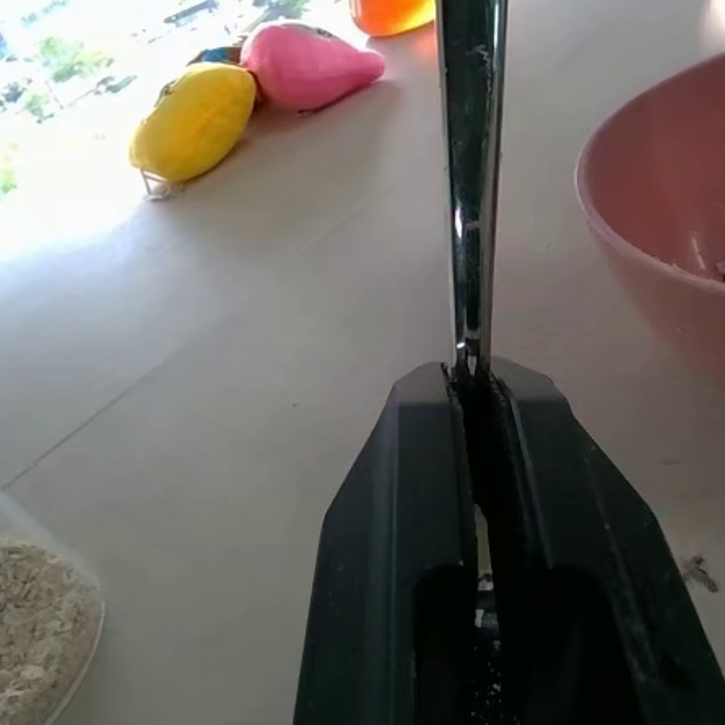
Q1. Does the pink toy at pixel (304, 67) fit in 0.03 meters of space side to side? Write 1 for yes and 0 for no.
A1. 0

Q2. Tell me the actual length of the pink toy at pixel (304, 67). Measure in meters. Leave out the unit.
A2. 0.084

